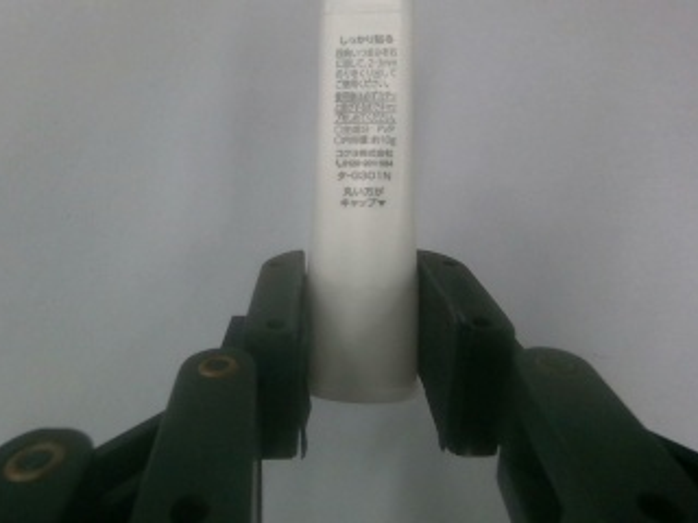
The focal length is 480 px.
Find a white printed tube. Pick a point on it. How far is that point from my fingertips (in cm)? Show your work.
Where the fingertips would meet: at (354, 293), depth ≈ 11.4 cm
White printed tube: at (363, 249), depth ≈ 9.2 cm
Ahead = object depth - fingertip depth = 9.2 - 11.4 = -2.2 cm
Right of the fingertips ≈ 0.0 cm
Down from the fingertips ≈ -1.0 cm
Total distance = √(ahead² + right² + down²) = √((-2.2)² + 0.0² + (-1.0)²) = 2.4 cm
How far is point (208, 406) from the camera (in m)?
0.062
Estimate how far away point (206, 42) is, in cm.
15.0
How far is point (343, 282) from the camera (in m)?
0.093
